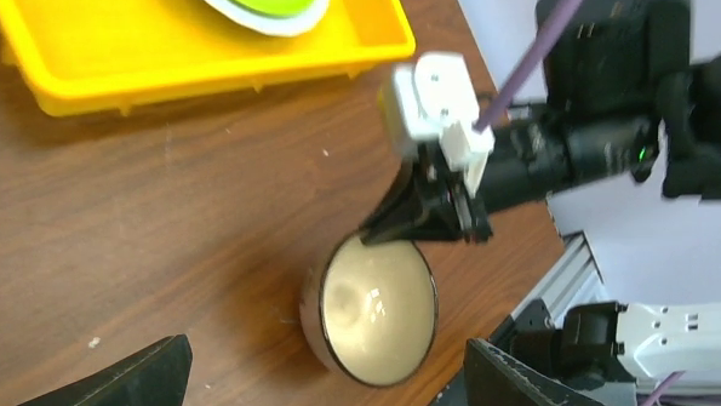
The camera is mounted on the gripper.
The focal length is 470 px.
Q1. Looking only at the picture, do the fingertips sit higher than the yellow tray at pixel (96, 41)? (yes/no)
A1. No.

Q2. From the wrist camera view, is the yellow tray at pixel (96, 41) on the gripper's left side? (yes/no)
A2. yes

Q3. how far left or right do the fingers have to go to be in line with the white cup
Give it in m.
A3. That's 0.026 metres right.

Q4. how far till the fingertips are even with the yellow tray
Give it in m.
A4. About 0.288 metres, forward only.

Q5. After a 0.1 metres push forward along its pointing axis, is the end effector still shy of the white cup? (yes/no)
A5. yes

